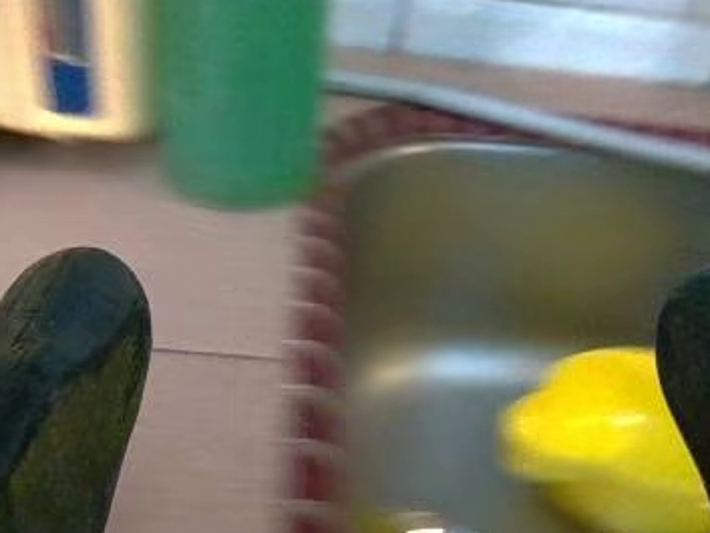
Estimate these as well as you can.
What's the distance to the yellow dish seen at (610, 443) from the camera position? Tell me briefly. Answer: The yellow dish seen at (610, 443) lies at roughly 36.7 cm from the camera.
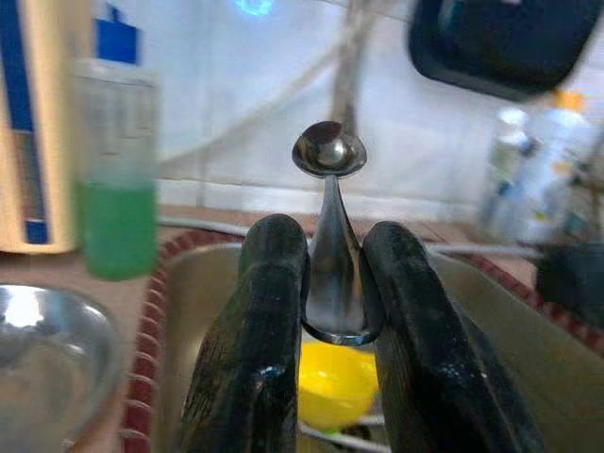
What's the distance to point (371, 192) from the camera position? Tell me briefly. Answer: Point (371, 192) lies at roughly 57.3 cm from the camera.
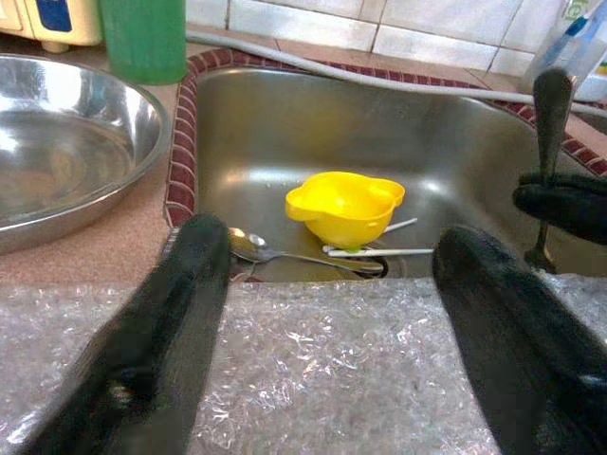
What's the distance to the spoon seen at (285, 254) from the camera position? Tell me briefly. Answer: The spoon seen at (285, 254) lies at roughly 40.6 cm from the camera.
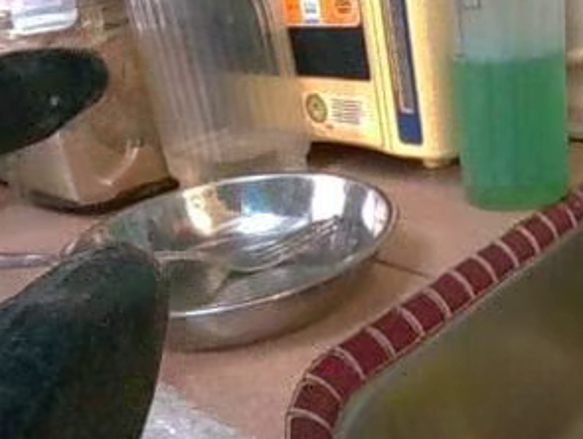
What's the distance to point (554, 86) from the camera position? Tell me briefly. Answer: Point (554, 86) lies at roughly 40.2 cm from the camera.
